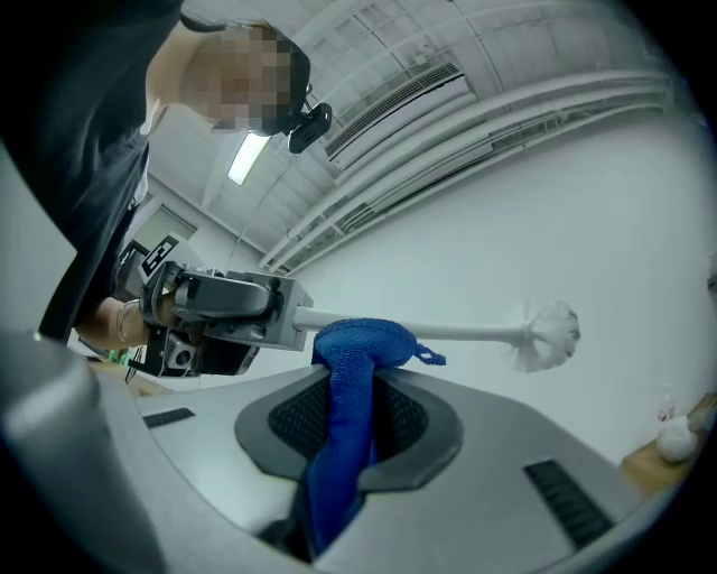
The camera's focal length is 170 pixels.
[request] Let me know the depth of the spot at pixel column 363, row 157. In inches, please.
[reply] 48.5
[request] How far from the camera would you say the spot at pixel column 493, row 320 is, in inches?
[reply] 25.2
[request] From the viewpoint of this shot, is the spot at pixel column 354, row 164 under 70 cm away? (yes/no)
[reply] No
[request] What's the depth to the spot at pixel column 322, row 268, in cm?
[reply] 203.4
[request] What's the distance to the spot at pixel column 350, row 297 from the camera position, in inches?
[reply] 55.6
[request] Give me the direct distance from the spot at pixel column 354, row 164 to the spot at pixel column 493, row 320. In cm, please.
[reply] 149.3
